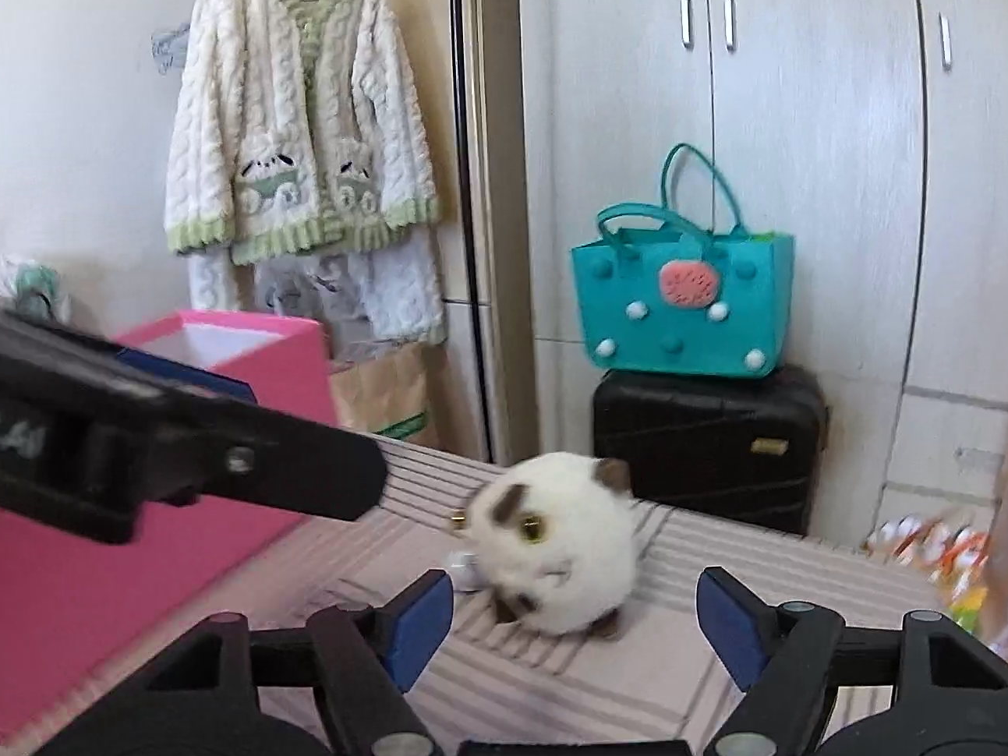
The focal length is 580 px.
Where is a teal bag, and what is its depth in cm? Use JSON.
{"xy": [671, 298], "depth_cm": 79.3}
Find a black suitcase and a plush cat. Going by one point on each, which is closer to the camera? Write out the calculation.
Black suitcase: pixel (719, 446), depth: about 82.8 cm
Plush cat: pixel (549, 531), depth: about 21.5 cm
Depths: 21.5 < 82.8
Answer: plush cat
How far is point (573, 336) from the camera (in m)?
1.111
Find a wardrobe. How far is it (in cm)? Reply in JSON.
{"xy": [892, 84], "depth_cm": 67.1}
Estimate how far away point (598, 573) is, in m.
0.219
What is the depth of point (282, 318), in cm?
32.2
